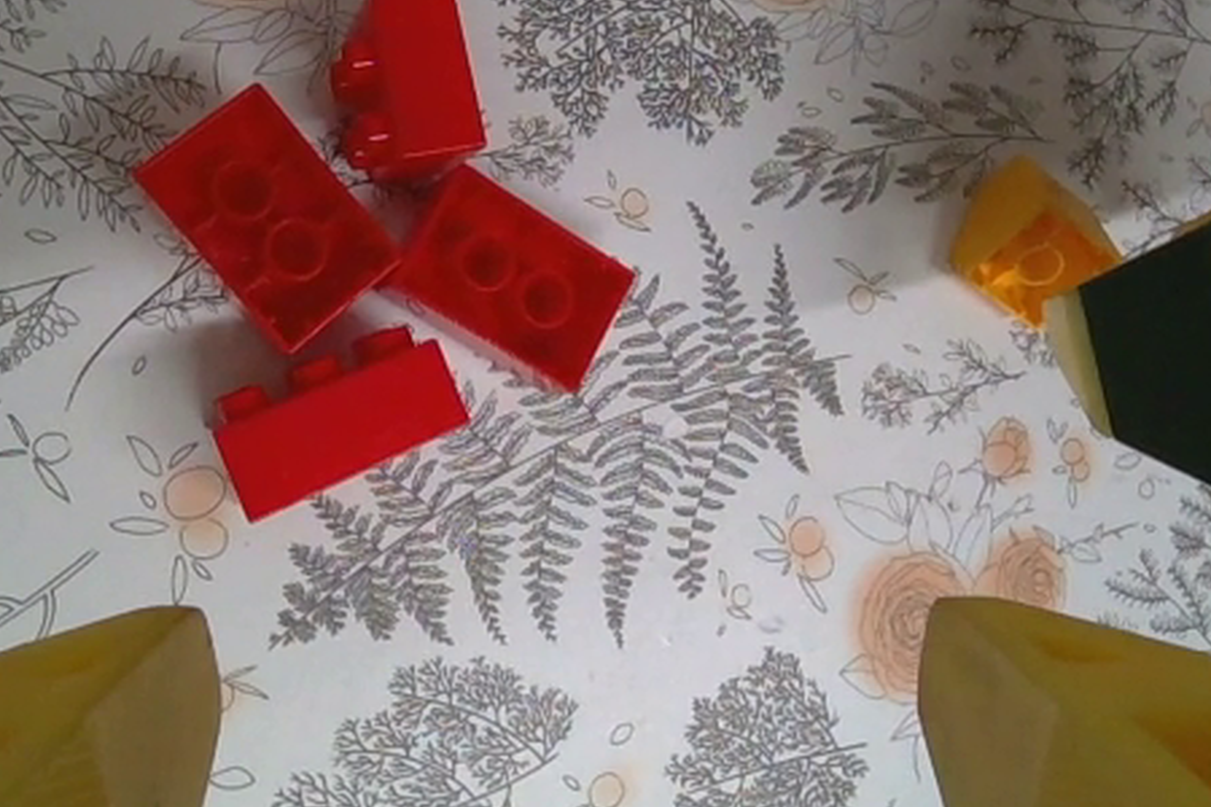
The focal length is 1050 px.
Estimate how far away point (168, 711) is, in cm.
8.3
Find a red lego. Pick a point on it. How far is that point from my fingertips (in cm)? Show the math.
Where the fingertips would meet: at (570, 648), depth ≈ 9.4 cm
Red lego: at (246, 184), depth ≈ 21.6 cm
Ahead = object depth − fingertip depth = 21.6 − 9.4 = 12.2 cm
Right of the fingertips ≈ -6.4 cm
Down from the fingertips ≈ -5.1 cm
Straight-line distance = √(ahead² + right² + down²) = √(12.2² + (-6.4)² + (-5.1)²) = 14.7 cm
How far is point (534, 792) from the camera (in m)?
0.245
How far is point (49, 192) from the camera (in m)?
0.221
